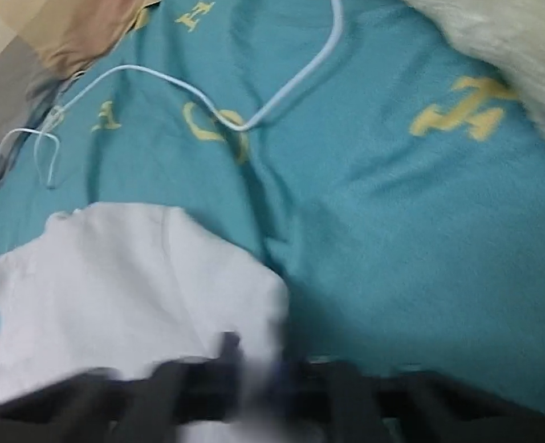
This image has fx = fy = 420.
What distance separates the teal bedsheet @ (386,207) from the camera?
182 millimetres
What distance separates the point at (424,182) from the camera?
173 millimetres
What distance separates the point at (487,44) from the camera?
109 millimetres
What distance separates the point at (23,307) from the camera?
296 millimetres
